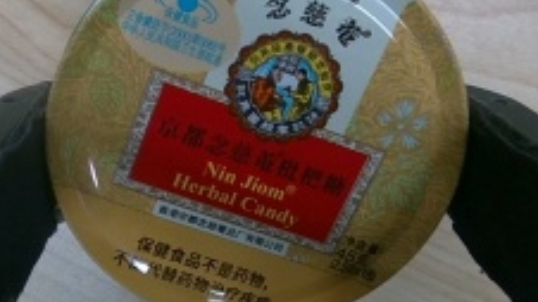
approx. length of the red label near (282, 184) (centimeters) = 3
